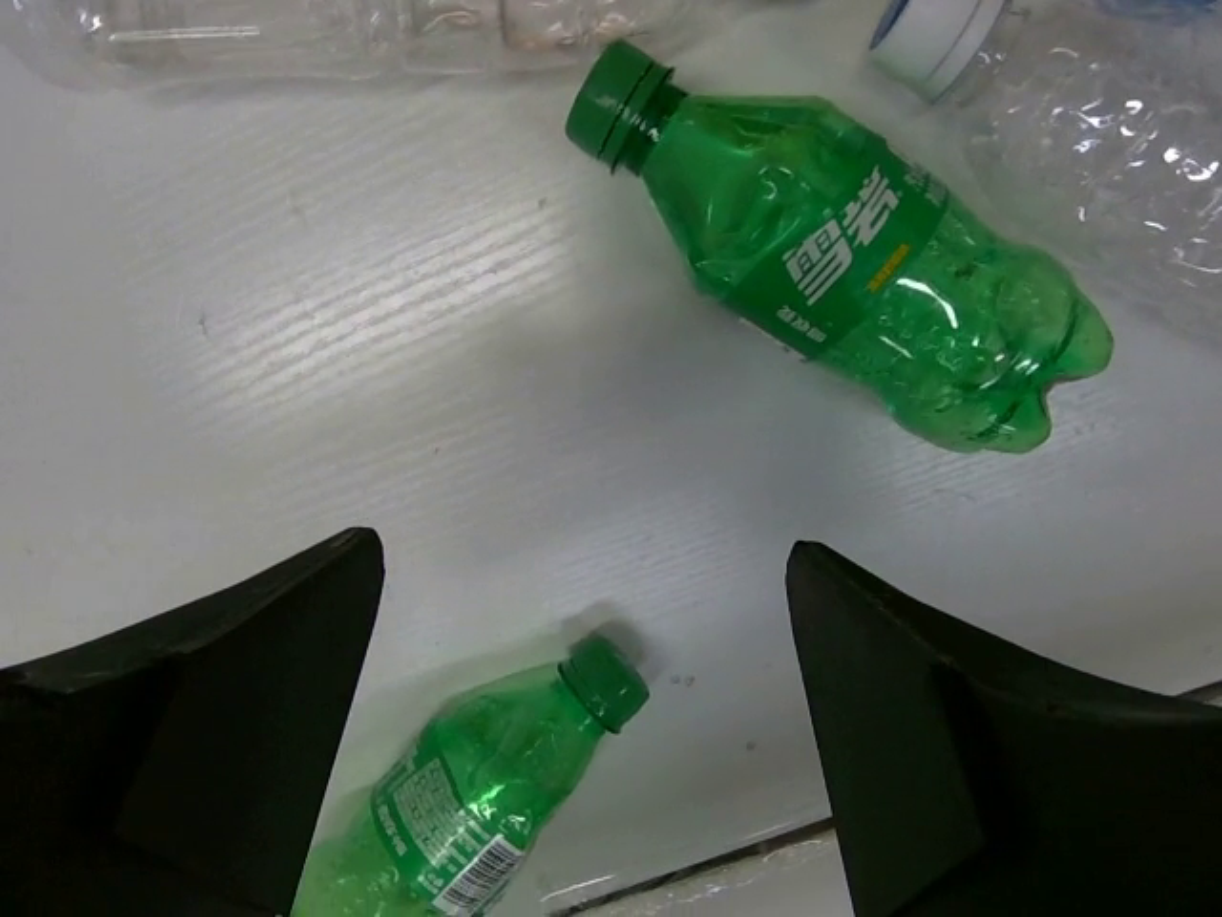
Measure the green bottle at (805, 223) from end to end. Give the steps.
Actual span ≈ 15.4 cm
Opposite edges: (589, 77), (1048, 387)
Apparent span = √((1048 - 589)² + (387 - 77)²) = 554 px
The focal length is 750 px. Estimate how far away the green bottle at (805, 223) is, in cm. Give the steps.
Depth = focal length × actual span / apparent span = 750 × 15.4 / 554 = 20.8 cm
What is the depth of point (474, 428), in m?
0.259
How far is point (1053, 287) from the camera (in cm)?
20.6
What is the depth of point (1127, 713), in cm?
6.0
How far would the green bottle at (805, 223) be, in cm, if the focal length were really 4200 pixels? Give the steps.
Depth = focal length × actual span / apparent span = 4200 × 15.4 / 554 = 116.8 cm
